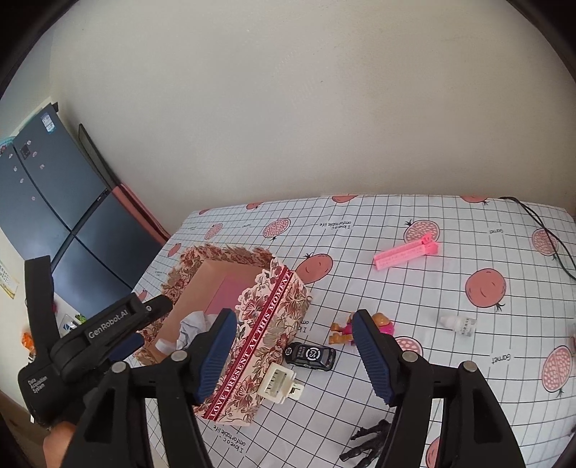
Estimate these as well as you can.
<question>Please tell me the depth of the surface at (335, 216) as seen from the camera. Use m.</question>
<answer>0.457m</answer>
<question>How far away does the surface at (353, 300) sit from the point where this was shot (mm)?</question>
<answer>316mm</answer>
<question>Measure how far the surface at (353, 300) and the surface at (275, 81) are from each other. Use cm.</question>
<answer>47.0cm</answer>
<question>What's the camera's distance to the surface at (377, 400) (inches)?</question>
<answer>8.1in</answer>
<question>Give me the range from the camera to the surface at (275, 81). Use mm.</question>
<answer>379mm</answer>
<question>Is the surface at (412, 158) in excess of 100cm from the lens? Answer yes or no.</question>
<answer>No</answer>
